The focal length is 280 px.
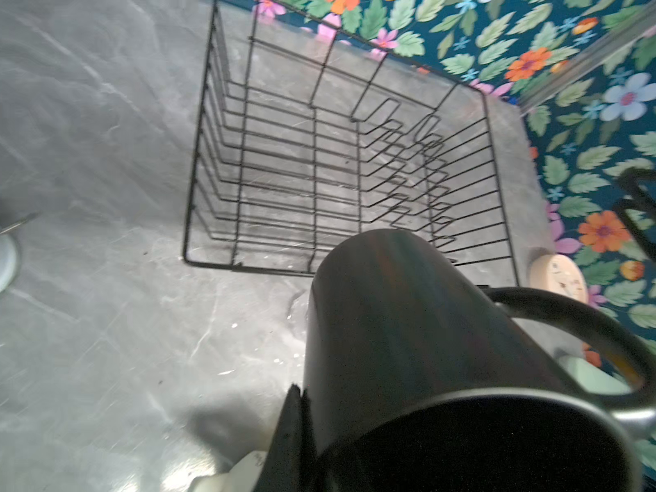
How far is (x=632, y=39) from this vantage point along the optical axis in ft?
2.041

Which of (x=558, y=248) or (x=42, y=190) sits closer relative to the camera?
(x=42, y=190)

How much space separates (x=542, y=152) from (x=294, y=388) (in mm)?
941

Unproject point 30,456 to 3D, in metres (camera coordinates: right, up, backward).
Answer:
(-0.284, -0.188, -0.243)

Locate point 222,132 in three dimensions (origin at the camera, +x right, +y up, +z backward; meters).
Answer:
(-0.157, 0.156, -0.399)

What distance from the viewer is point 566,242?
722 millimetres

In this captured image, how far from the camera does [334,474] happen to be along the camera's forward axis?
6.0cm

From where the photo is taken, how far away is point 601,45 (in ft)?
2.148

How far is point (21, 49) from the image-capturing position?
0.318 meters

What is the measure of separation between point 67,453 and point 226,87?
1.522ft

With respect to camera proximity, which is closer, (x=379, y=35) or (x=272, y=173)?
(x=272, y=173)

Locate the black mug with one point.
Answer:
[417, 336]

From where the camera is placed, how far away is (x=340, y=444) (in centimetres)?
5.9

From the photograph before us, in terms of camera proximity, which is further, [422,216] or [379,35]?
[379,35]

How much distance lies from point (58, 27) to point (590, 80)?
3.394ft

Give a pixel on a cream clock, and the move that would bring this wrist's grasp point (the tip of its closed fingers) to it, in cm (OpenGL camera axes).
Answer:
(558, 279), offset (48.6, -1.4, -50.7)

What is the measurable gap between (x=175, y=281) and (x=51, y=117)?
0.236 metres

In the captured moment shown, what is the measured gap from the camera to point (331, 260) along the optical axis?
0.121 m

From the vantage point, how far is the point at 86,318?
0.936ft
